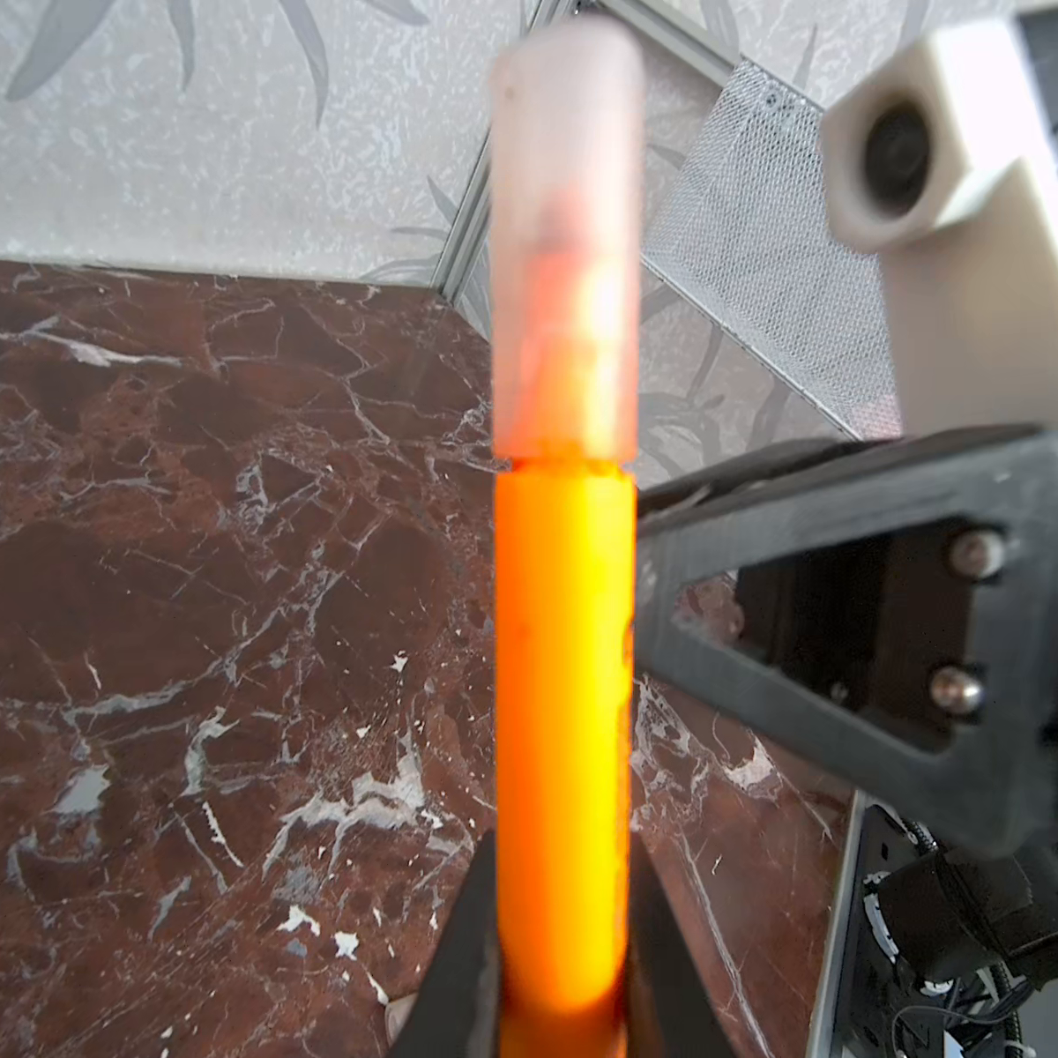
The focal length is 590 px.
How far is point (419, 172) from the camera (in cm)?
69.8
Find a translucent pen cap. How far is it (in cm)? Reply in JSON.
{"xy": [547, 258], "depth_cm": 5.4}
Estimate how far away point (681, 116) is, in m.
0.65
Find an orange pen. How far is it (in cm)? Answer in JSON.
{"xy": [583, 479], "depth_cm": 5.6}
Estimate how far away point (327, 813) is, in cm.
28.8
